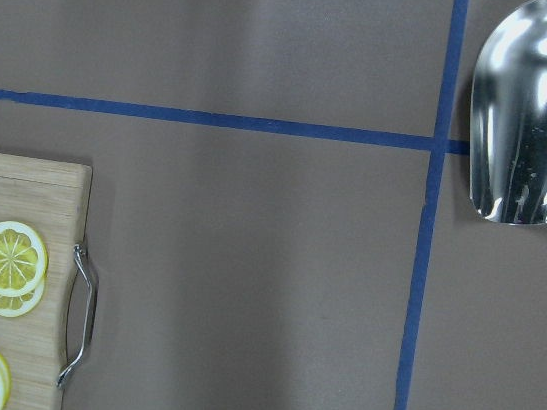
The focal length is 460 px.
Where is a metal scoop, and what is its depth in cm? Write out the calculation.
Pixel: (508, 159)
Endpoints: (508, 16), (508, 222)
Apparent size = 222 - 16 = 206 px
Physical size ≈ 13.4 cm
Distance from the camera = focal length * physical size / apparent size = 460 * 13.4 / 206 = 29.9 cm
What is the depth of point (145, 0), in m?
0.368
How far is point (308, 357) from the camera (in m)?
0.350
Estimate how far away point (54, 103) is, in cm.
38.1
